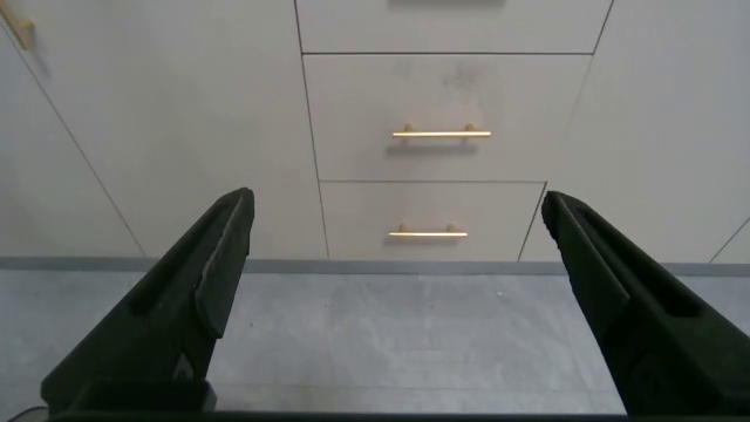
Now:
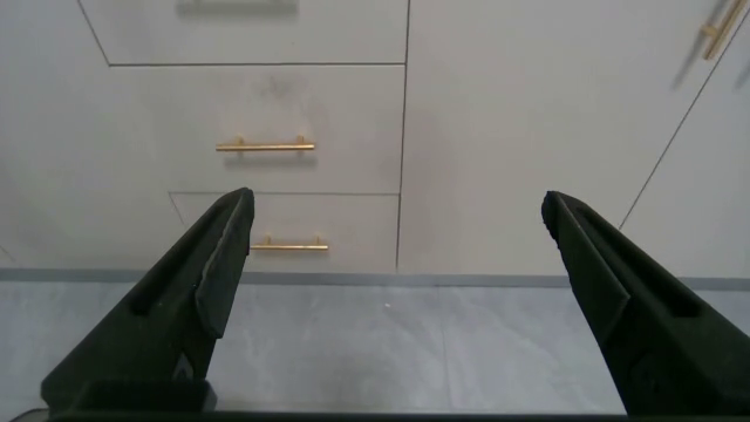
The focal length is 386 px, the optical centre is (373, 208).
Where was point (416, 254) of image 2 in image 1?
[534, 244]
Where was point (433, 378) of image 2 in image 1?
[561, 361]
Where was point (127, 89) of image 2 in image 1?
[315, 74]
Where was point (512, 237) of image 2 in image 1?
[630, 229]
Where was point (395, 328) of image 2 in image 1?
[514, 315]
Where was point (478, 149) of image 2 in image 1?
[631, 143]
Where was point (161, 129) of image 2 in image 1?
[333, 114]
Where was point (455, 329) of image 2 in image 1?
[570, 317]
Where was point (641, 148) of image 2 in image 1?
out of view
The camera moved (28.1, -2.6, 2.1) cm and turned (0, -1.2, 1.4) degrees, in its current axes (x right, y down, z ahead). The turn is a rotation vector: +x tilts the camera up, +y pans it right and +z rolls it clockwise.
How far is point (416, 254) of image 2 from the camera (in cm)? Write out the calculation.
In image 1: (534, 244)
Lens distortion: small
Without the rotation = (534, 244) rotated by (0, 1.2, -1.4) degrees = (544, 240)
Disparity in x = 544 - 416 = 128 px
Pixels from centre = 544 - 373 = 171 px
Depth = (focal length × move right - pixels from centre × move ahead) / disparity = (386 × 28.1 - 171 × 2.1) / 128 = (10846.6 - 359.1) / 128 = 10487.5 / 128 = 81.9 cm
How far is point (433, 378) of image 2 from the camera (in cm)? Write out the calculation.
In image 1: (561, 361)
Lens distortion: small
Without the rotation = (561, 361) rotated by (0, 1.2, -1.4) degrees = (575, 358)
Disparity in x = 575 - 433 = 142 px
Pixels from centre = 575 - 373 = 202 px
Depth = (focal length × move right - pixels from centre × move ahead) / disparity = (386 × 28.1 - 202 × 2.1) / 142 = (10846.6 - 424.2) / 142 = 10422.4 / 142 = 73.4 cm
